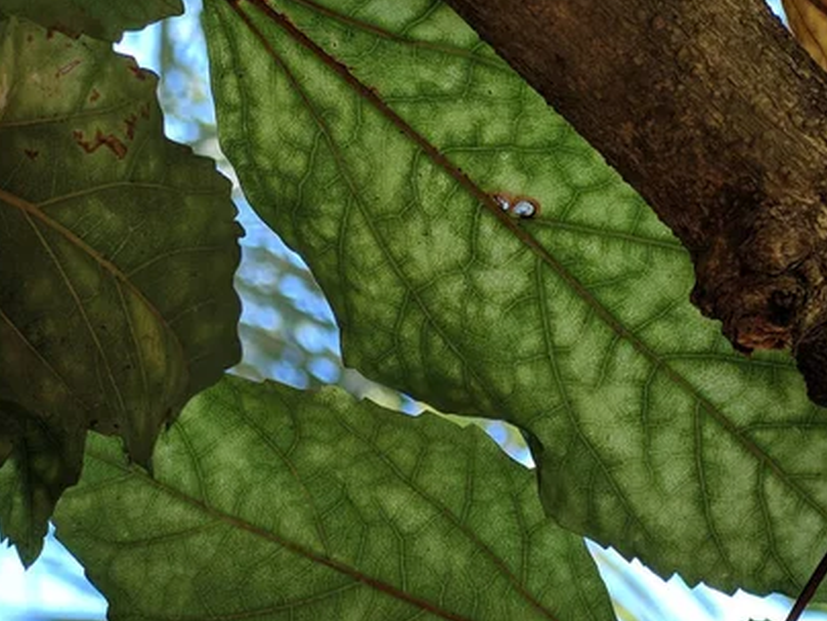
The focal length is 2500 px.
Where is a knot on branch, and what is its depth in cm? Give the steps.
Position in the image: (766, 281)
Opposite edges: (727, 337), (813, 214)
Apparent size = √((813 − 727)² + (337 − 214)²) = 150 px
Actual size ≈ 1.8 cm
Depth = focal length × actual size / apparent size = 2500 × 1.8 / 150 = 30.0 cm
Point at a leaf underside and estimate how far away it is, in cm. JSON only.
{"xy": [529, 283], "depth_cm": 36.6}
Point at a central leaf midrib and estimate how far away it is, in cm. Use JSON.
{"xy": [537, 246], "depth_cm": 36.6}
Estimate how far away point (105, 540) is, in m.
0.363
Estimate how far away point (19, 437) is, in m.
0.341
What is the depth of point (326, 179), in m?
0.369
